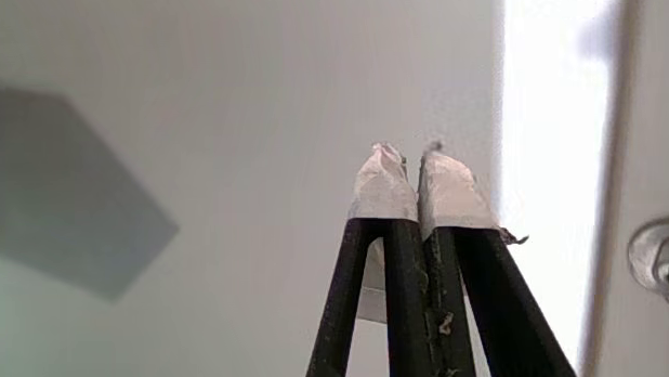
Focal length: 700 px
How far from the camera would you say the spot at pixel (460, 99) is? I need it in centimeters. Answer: 24.4
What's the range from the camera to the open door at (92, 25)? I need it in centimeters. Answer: 31.9
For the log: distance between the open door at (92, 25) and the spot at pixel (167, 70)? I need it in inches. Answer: 1.7
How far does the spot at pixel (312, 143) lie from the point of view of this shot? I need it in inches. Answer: 11.1
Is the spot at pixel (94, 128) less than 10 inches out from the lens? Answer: no
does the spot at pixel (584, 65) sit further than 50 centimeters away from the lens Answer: no
